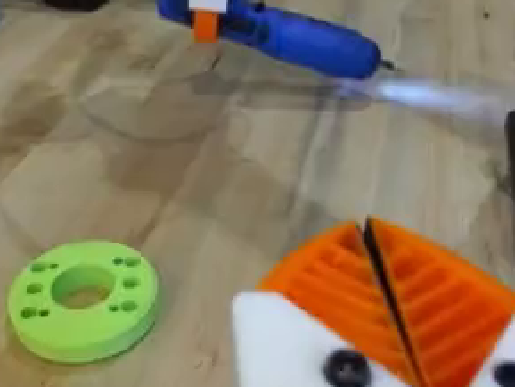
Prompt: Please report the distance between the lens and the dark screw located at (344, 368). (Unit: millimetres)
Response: 110

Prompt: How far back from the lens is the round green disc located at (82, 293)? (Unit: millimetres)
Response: 401

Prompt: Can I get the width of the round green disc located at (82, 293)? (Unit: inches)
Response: 3.4

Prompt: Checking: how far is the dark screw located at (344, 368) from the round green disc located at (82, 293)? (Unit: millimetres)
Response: 309

